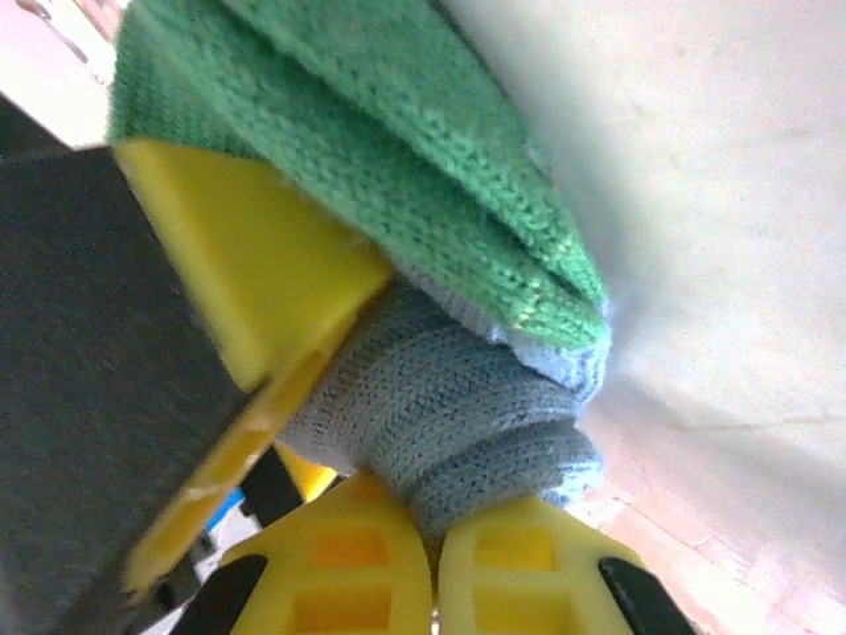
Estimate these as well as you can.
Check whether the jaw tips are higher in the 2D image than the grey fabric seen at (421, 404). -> No.
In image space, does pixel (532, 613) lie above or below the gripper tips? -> Below.
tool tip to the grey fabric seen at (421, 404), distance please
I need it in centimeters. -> About 3.1 centimeters.
